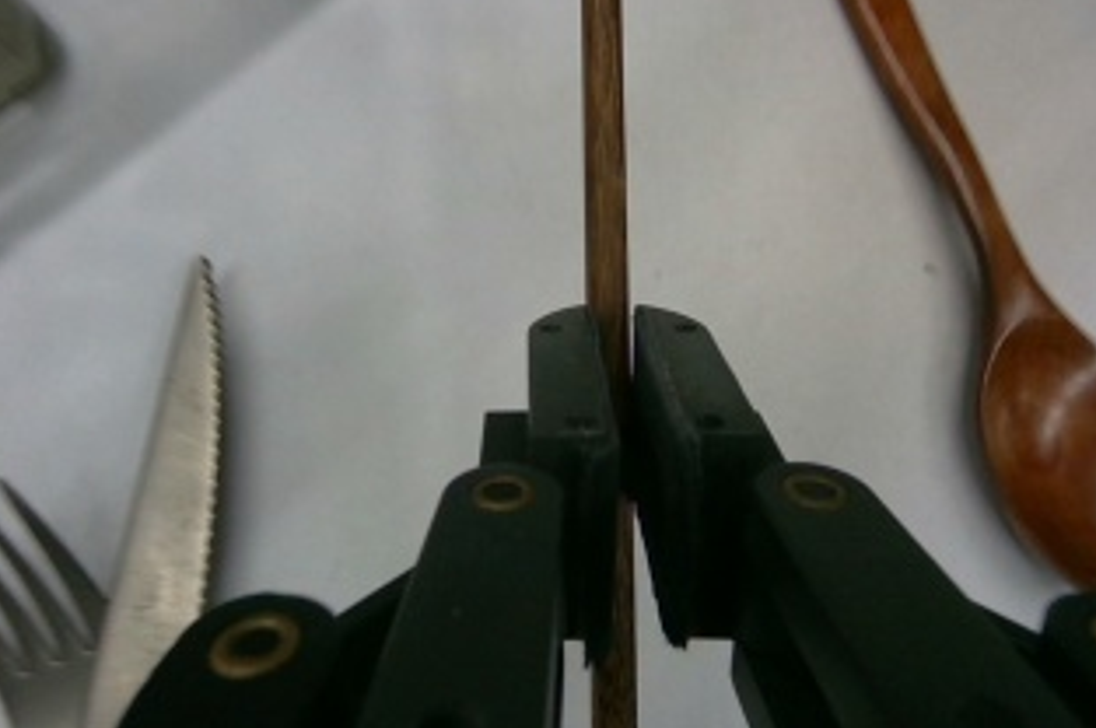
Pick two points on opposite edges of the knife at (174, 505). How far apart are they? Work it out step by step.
Actual size ~ 1.5 cm
Endpoints: (134, 496), (212, 515)
Size in pixels = sqrt((212 - 134)**2 + (515 - 496)**2) = 80 px
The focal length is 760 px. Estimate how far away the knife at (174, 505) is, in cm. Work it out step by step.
Depth = focal length * actual size / size in pixels = 760 * 1.5 / 80 = 14.2 cm
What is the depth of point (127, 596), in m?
0.142
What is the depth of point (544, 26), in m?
0.178
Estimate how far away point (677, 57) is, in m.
0.181
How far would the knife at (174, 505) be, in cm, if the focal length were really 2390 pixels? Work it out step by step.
Depth = focal length * actual size / size in pixels = 2390 * 1.5 / 80 = 44.8 cm
